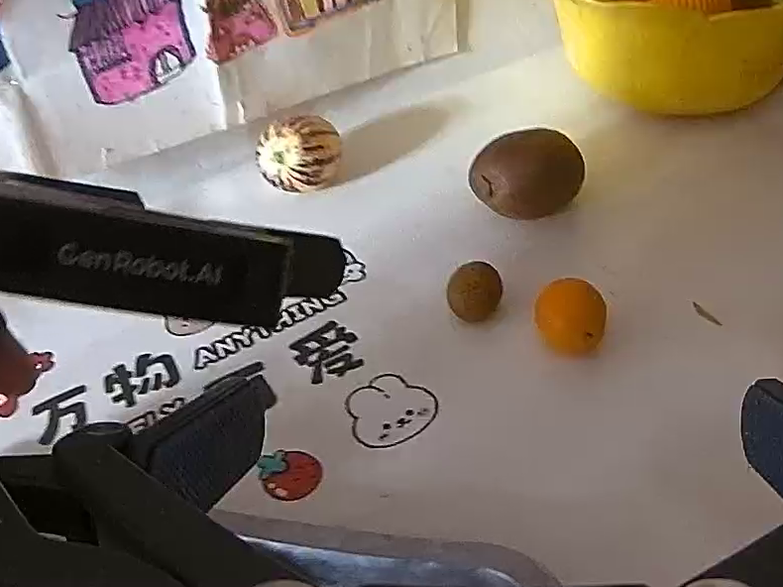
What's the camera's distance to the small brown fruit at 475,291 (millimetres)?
356 millimetres
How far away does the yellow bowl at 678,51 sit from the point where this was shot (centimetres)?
44.8 centimetres
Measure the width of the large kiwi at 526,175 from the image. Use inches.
2.6 inches
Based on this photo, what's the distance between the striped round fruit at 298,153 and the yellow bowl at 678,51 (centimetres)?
24.2 centimetres
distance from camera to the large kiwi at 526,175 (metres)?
0.403 metres
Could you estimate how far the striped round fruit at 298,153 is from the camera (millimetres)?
436 millimetres
